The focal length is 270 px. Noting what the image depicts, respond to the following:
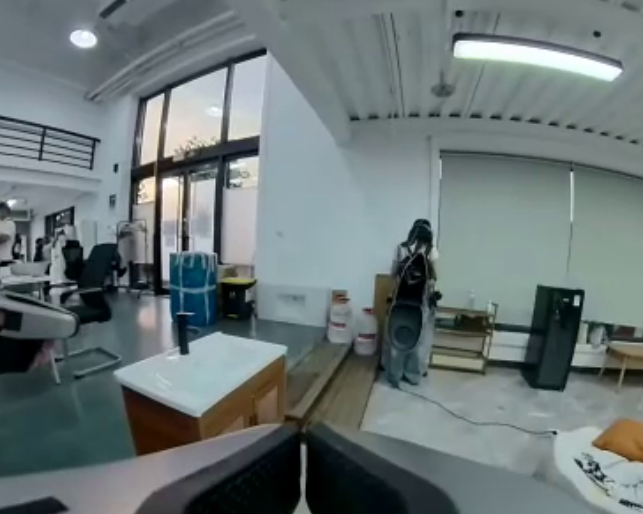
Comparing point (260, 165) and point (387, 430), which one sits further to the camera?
point (260, 165)

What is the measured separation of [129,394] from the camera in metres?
0.699

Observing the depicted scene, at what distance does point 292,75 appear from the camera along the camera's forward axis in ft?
6.741

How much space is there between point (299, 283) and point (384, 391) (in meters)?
1.829

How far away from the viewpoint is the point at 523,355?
265.2 cm

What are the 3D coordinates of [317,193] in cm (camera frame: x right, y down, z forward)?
(-5.5, -84.2, 353.7)

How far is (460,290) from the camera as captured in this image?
305.8 cm

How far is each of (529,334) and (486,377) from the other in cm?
77.6

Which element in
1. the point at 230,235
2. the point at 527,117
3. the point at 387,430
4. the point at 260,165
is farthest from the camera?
the point at 230,235

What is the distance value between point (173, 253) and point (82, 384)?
1991 mm

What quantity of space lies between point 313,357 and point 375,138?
274.4 cm

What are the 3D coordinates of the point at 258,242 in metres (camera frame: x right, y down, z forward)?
(-0.891, -0.212, 3.772)

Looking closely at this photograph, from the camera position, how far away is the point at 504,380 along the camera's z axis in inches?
93.35

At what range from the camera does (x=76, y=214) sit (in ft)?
18.807

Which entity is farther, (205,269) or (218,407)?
(205,269)

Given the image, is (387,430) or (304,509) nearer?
(304,509)

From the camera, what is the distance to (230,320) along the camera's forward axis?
336.8 cm

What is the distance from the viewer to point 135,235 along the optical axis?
191.99 inches

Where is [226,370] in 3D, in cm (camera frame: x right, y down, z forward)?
(-34.5, 40.7, 88.0)

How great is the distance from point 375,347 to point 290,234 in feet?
6.035

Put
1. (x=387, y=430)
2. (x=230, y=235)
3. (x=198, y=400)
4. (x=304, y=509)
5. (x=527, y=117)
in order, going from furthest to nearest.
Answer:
(x=230, y=235) > (x=527, y=117) > (x=387, y=430) > (x=304, y=509) > (x=198, y=400)

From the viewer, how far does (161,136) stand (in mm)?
4985

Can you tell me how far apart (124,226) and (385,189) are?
16.744 feet
